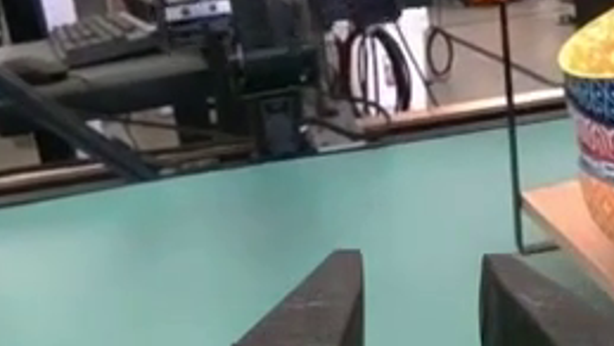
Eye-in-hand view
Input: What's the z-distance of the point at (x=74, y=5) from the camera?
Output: approximately 2165mm
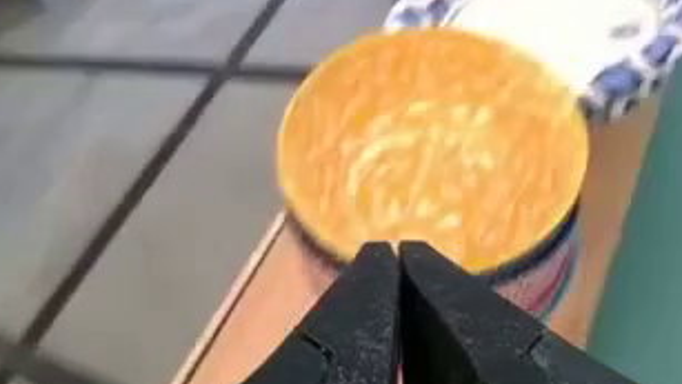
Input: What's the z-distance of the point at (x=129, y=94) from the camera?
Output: approximately 2404mm
